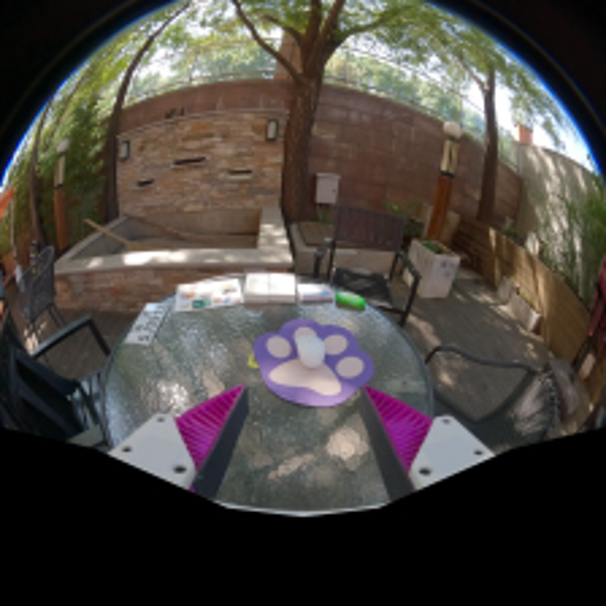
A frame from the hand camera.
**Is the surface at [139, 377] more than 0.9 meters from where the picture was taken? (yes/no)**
no

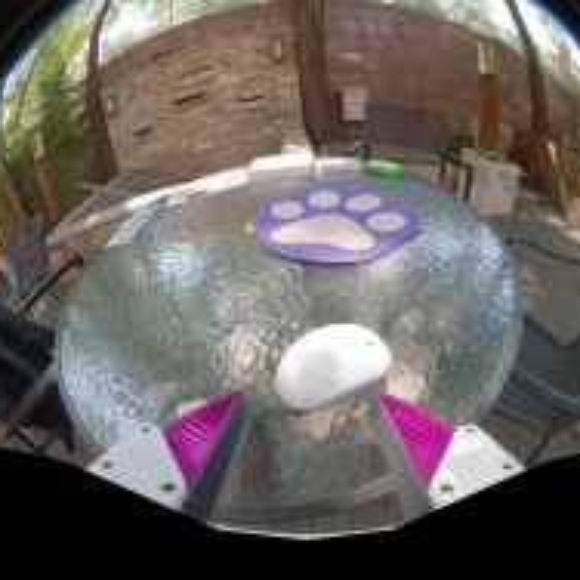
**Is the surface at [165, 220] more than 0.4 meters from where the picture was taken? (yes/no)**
yes

